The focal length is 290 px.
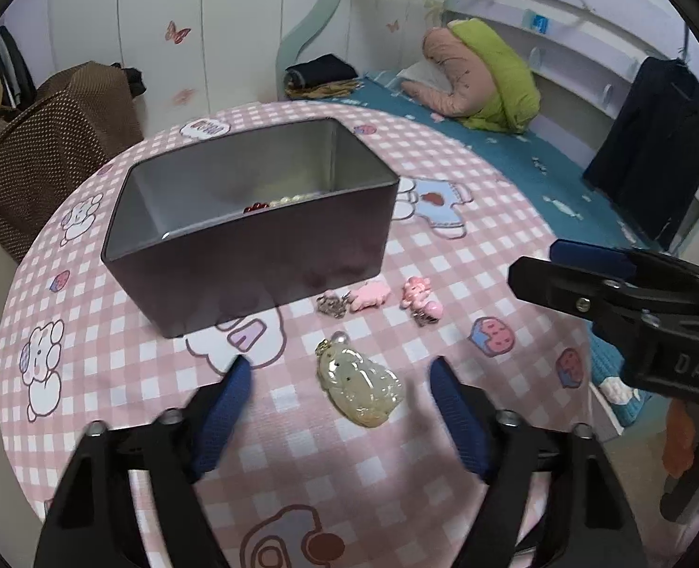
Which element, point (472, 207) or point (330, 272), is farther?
point (472, 207)

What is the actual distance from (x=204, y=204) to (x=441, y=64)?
1.475m

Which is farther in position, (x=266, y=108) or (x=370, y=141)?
(x=266, y=108)

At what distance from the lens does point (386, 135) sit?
313 millimetres

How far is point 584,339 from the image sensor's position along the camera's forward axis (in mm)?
158

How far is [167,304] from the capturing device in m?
0.122

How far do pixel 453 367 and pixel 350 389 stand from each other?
0.193 ft

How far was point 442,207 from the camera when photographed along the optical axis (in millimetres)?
231

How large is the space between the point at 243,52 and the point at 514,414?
1.598 metres

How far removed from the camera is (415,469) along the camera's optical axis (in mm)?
112

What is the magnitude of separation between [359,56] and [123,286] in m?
1.801

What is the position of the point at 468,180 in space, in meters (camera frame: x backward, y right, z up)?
(-0.263, 0.121, 0.104)

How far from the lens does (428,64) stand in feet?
3.713

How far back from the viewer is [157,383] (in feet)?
0.410

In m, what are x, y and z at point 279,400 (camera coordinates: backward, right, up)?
(-0.129, -0.034, -0.057)

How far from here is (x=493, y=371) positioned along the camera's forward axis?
0.474 ft

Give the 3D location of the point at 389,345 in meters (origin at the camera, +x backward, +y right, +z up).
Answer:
(-0.152, 0.021, -0.033)

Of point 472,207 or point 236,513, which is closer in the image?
point 236,513

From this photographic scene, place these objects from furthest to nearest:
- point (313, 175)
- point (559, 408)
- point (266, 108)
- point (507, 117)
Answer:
point (507, 117), point (266, 108), point (313, 175), point (559, 408)

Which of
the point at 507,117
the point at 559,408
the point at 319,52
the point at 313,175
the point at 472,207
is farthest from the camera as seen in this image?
the point at 319,52

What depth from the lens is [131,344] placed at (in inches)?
5.33

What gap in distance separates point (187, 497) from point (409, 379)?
0.386 ft

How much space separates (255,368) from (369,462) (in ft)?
0.241
